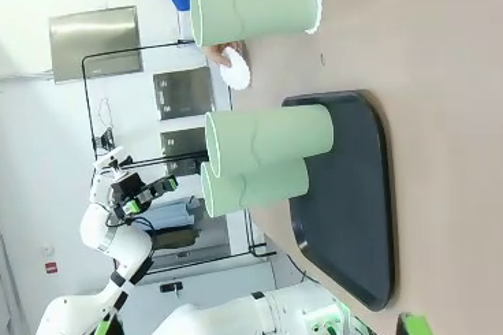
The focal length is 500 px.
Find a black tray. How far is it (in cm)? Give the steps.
Position in the image: (341, 222)
Edge pixels: (331, 94), (349, 291)
Size in pixels = sqrt((349 - 331)**2 + (291 - 94)**2) = 198 px
Actual size ~ 26.5 cm
Distance from the camera = focal length * actual size / size in pixels = 500 * 26.5 / 198 = 66.9 cm
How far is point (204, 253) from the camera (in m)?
4.586
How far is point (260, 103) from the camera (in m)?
0.980
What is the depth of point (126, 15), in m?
4.072
